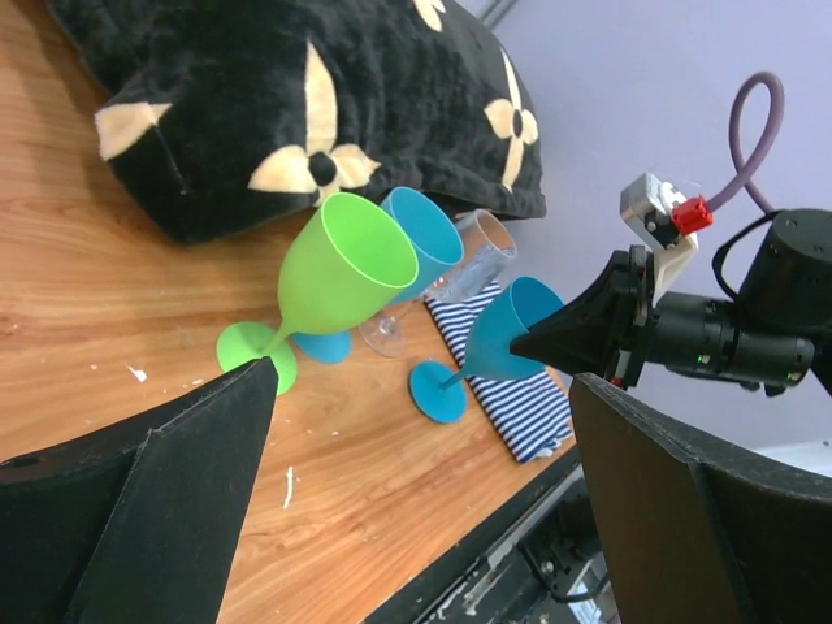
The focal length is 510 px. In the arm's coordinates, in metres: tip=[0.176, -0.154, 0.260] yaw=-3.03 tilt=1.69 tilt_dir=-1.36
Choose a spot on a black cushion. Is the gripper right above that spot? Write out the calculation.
Black cushion: pixel (250, 109)
Going straight down, the gripper lands at: (126, 610)
Gap right in the image ~ -0.093 m, after correcting for the viewing angle (in raw pixels, the point is right of the landing spot)
Gap up in the image ~ 0.286 m
Image right, in the arm's axes = (cos(yaw), sin(yaw)) = (cos(-3.03), sin(-3.03)) = (-0.994, -0.111)
Image up, in the arm's axes = (-sin(yaw), cos(yaw)) = (0.111, -0.994)
Move = gap right * image right + gap up * image up = -0.093 * (-0.994, -0.111) + 0.286 * (0.111, -0.994) = (0.124, -0.274) m
Goal = tip + move = (0.176, -0.154) + (0.124, -0.274) = (0.300, -0.428) m
Distance to move = sqrt(0.124**2 + (-0.274)**2) = 0.301 m
Lined up (within 0.02 m)? 0.301 >= 0.02, so no
